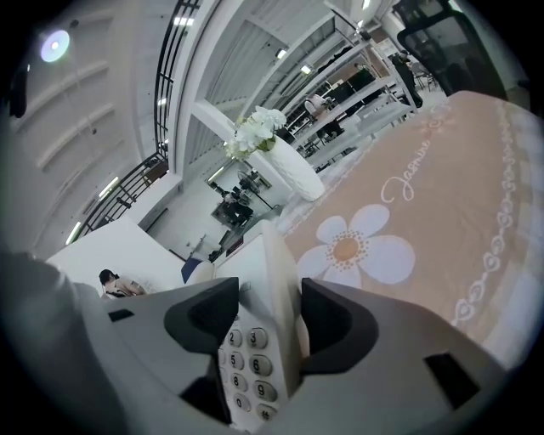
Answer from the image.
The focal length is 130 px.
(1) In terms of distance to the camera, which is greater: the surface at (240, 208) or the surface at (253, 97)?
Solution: The farther one is the surface at (240, 208).
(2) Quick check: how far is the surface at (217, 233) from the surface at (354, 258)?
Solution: Roughly 17.5ft.
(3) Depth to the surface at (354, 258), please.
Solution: 0.5ft, roughly.
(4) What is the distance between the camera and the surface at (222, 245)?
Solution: 15.6ft, roughly.
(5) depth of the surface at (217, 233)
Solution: It's roughly 16.2ft from the lens.
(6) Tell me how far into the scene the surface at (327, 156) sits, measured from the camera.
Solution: 5.5ft from the camera.
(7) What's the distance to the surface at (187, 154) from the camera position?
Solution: Looks like 8.8ft.
